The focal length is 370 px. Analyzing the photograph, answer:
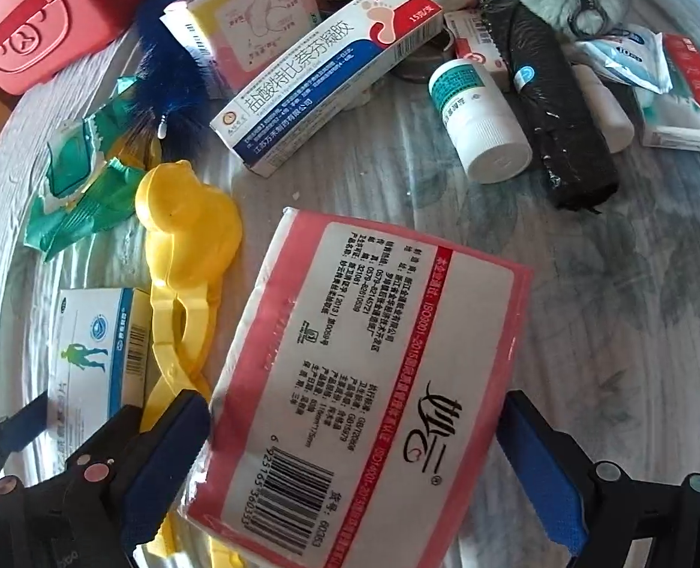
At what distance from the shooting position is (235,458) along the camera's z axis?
9.6cm

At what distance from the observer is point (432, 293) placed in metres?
0.10

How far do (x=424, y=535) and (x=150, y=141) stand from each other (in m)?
0.22

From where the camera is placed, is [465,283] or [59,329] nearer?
[465,283]

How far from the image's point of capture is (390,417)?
9.2 centimetres

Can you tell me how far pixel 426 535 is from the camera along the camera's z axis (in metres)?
0.08

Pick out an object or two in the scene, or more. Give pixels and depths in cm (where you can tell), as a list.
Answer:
- pink tissue pack (360, 395): 9.5 cm
- red case (36, 6)

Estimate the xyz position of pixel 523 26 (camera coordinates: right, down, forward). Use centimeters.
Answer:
(9.1, -13.6, 14.4)

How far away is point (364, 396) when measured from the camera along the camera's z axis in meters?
0.09

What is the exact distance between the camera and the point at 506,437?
3.71 inches

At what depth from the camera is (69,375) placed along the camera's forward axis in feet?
0.50

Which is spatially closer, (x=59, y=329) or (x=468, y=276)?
(x=468, y=276)

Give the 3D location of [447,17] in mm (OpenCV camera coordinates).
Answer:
(61, -169, 184)

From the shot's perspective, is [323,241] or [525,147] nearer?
[323,241]

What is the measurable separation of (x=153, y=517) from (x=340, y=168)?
164 millimetres

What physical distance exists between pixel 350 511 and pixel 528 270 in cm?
8.5

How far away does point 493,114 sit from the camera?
0.14 m

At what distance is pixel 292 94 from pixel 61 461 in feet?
0.80
